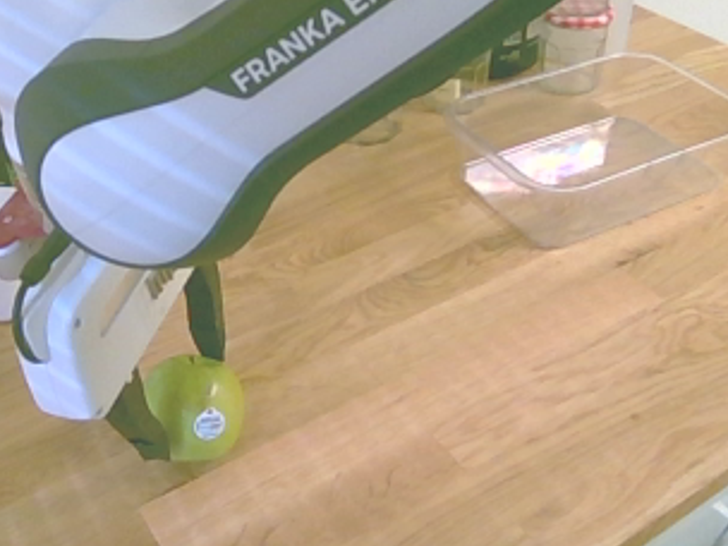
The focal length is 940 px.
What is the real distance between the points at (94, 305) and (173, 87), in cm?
19.7
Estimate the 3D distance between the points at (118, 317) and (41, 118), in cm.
18.6
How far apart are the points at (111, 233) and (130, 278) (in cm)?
17.2
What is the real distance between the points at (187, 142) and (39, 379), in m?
0.214
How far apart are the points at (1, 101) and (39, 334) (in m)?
0.114
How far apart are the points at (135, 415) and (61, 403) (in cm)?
7.7
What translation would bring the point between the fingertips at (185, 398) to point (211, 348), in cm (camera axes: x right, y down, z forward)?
1.4, -3.1, 2.3
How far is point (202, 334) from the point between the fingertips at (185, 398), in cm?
4.6
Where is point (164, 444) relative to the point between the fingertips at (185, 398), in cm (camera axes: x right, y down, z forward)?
-0.5, 2.1, -4.6
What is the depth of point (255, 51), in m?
0.306
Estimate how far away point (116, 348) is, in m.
0.506
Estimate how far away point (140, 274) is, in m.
0.523
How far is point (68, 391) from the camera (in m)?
0.480
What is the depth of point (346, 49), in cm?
30.3
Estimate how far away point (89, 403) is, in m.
0.488
